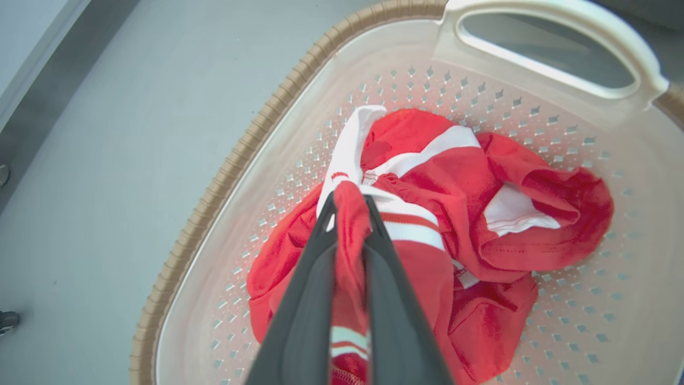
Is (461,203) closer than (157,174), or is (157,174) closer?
(461,203)

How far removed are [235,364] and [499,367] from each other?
0.20 m

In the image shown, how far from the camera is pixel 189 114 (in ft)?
1.20

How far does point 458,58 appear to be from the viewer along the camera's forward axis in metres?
0.17

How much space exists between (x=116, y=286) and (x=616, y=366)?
1.618ft

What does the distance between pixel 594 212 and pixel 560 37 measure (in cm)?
12.0

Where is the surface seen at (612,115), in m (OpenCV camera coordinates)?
(0.155, -0.040, 0.142)

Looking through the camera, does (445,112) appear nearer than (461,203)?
No

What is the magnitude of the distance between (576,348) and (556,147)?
0.445 ft

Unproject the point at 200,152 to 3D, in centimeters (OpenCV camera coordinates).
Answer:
(-19.0, -4.3, 34.9)

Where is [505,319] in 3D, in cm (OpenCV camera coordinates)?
(12.9, 10.7, 20.2)

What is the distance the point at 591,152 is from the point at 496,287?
118 mm

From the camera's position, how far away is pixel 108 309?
1.080 feet

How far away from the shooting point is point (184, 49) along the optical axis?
395 millimetres

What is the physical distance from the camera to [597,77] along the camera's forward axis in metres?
0.13

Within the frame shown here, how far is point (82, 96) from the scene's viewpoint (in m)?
0.42

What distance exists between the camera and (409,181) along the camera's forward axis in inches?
7.78

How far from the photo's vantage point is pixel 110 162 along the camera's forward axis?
376mm

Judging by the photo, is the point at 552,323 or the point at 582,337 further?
the point at 552,323

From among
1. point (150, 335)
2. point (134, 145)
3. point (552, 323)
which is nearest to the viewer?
point (150, 335)

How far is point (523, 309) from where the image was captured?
8.10 inches

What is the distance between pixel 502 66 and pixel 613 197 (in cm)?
11.7

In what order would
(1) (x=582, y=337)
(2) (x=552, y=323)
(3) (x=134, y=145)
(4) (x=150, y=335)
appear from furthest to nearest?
(3) (x=134, y=145) → (2) (x=552, y=323) → (1) (x=582, y=337) → (4) (x=150, y=335)
